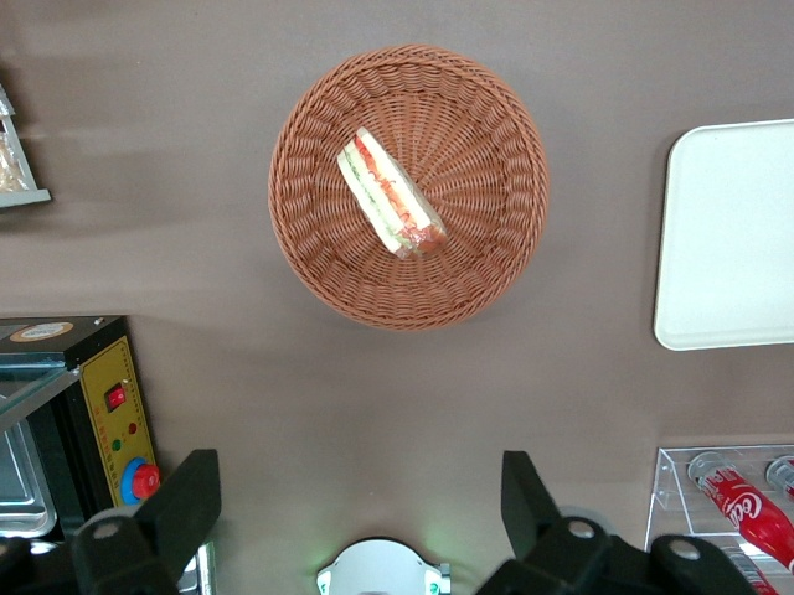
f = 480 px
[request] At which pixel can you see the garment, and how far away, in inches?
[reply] not found
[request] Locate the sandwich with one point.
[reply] (388, 196)
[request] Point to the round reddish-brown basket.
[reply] (472, 136)
